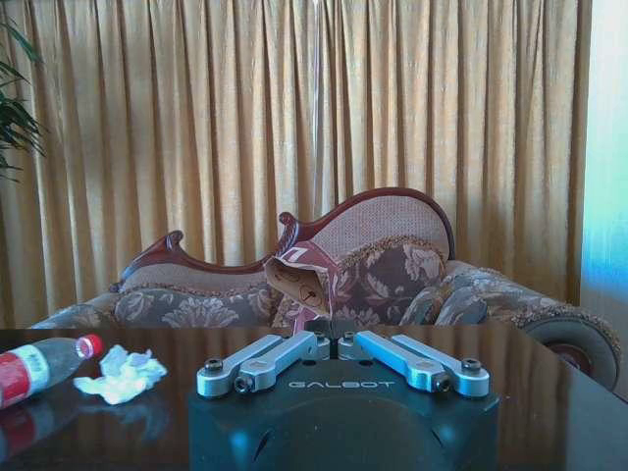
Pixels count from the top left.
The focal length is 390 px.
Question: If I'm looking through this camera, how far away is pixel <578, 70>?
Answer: 2.28 m

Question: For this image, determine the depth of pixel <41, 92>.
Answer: 2.37 m

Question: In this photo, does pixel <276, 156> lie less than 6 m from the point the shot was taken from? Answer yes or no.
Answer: yes

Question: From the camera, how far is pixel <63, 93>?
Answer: 2.37 m

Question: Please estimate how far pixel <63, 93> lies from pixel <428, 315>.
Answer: 2.51 m

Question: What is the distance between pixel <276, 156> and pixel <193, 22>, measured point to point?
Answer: 0.95 m

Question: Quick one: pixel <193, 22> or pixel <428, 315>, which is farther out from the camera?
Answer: pixel <193, 22>

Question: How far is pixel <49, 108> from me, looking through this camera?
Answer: 2.38 m

